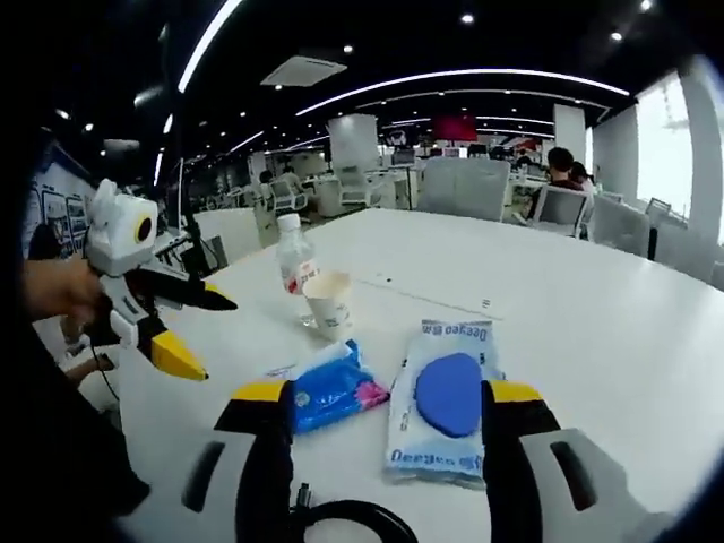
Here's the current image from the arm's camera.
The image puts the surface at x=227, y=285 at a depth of 21 in.
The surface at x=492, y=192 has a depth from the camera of 37 in.
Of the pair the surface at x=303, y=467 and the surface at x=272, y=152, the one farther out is the surface at x=272, y=152.
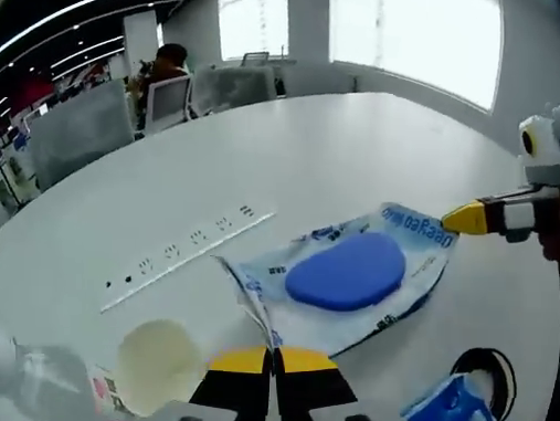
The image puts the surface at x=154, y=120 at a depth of 58 in.
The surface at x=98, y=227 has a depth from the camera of 14 in.
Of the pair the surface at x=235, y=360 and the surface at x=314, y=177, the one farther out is the surface at x=314, y=177.
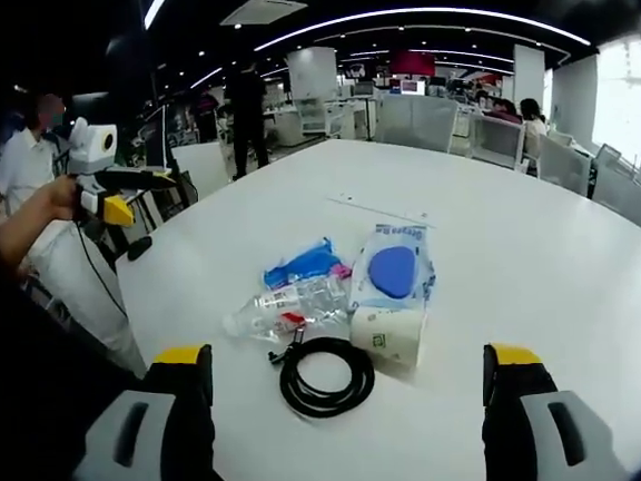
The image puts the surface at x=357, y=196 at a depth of 25 in.
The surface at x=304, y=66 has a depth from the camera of 169 in.
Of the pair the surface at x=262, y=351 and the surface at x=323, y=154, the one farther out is the surface at x=323, y=154.
